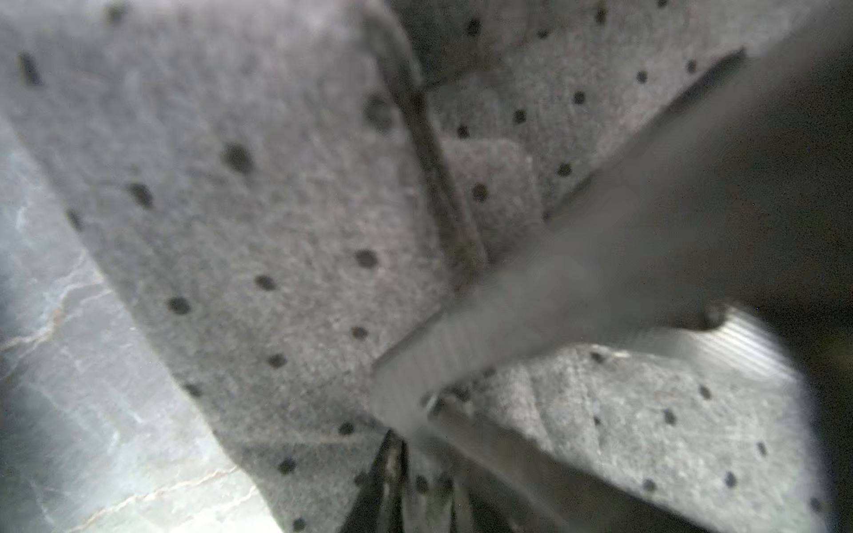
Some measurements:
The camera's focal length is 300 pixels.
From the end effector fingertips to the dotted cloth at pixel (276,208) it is 78 mm.
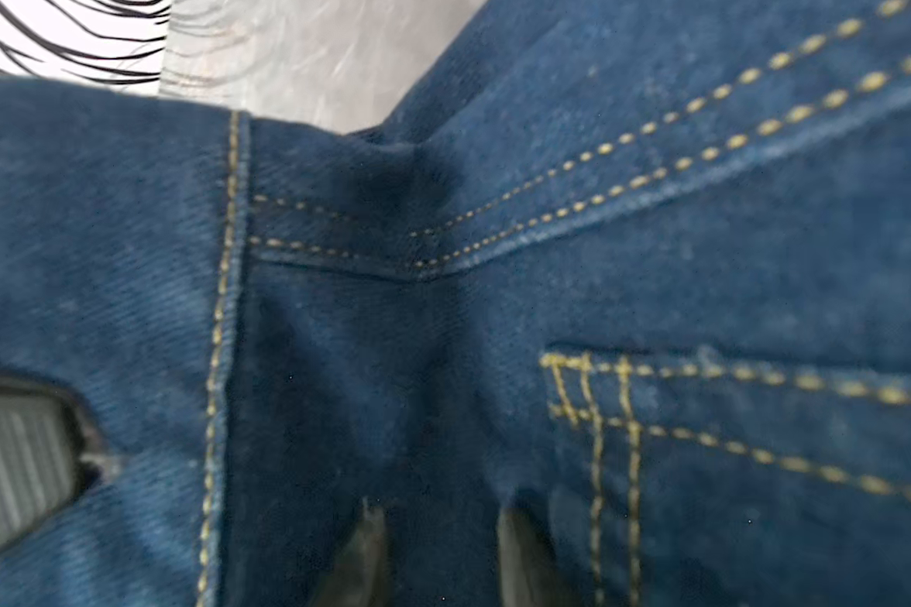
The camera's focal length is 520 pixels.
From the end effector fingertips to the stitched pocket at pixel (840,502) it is 63 mm.
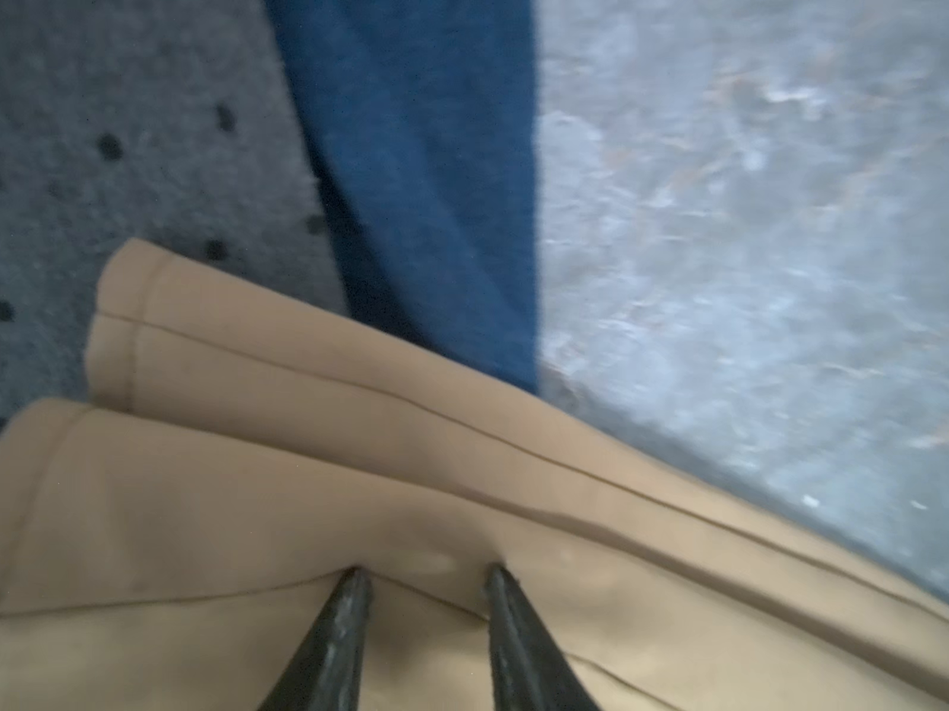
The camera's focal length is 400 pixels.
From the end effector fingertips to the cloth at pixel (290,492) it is 38 mm.
